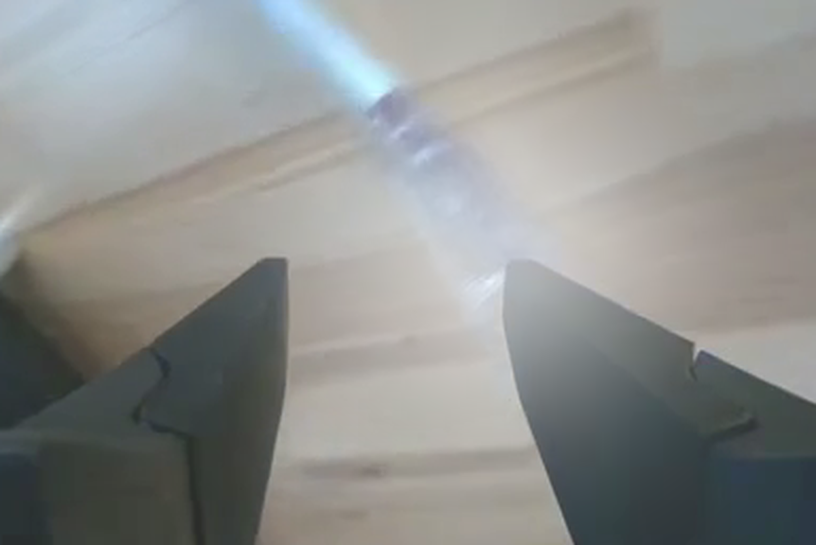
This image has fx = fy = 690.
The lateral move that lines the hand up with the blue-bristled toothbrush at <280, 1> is 1.9 cm to the left.
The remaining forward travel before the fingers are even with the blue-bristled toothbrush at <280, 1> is 3.0 cm.
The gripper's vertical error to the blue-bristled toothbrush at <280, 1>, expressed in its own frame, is 4.3 cm up.
